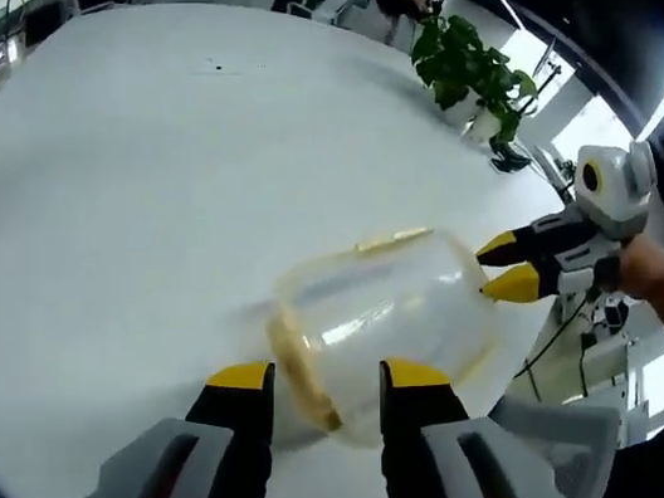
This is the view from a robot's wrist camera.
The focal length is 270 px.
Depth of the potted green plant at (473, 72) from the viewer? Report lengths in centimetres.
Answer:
45.5 centimetres
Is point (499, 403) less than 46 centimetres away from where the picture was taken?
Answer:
Yes
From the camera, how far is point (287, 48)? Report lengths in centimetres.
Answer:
47.2 centimetres
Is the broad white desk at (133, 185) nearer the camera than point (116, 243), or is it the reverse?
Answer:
Point (116, 243)
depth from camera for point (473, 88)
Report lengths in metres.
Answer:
0.503 metres
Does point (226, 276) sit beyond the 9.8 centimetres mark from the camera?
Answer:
Yes
